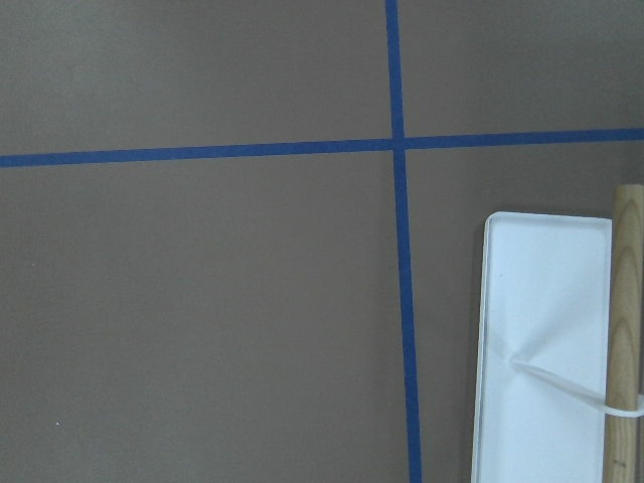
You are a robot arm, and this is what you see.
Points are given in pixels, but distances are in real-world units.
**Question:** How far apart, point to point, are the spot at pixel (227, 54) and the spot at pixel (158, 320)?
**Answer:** 229 mm.

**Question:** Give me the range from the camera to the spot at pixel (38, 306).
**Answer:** 385 mm.

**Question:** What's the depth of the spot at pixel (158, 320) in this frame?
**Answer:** 383 mm.

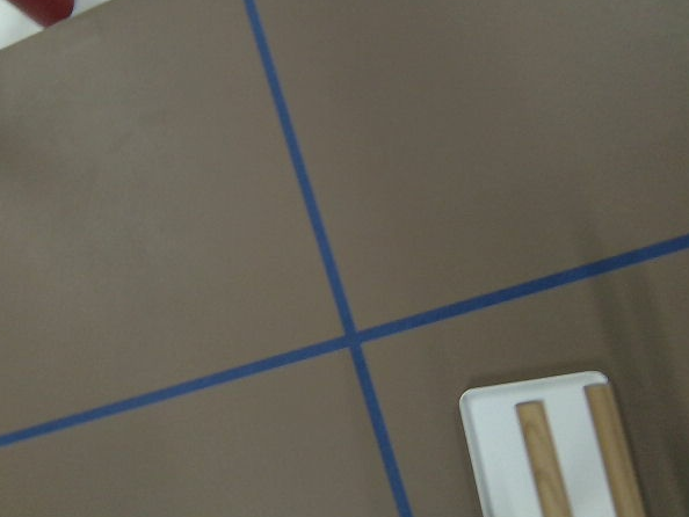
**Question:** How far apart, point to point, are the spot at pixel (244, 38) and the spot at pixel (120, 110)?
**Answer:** 138 mm.

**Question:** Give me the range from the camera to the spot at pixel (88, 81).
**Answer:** 529 mm.

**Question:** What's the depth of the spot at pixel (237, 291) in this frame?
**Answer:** 463 mm.

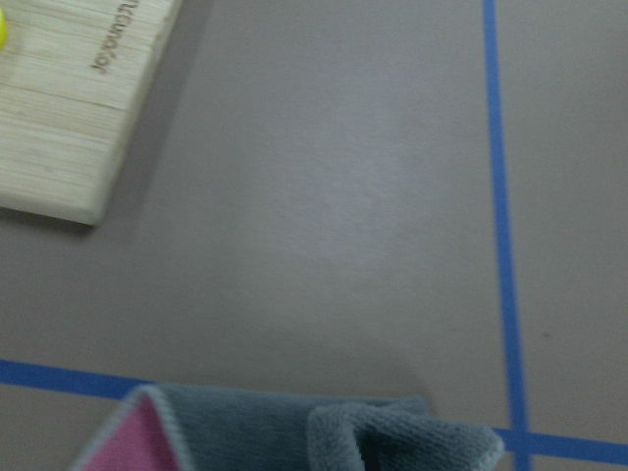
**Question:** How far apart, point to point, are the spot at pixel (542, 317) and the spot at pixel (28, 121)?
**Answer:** 301 mm.

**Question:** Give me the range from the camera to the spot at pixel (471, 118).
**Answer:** 309 mm.

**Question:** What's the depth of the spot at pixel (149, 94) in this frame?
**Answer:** 276 mm.

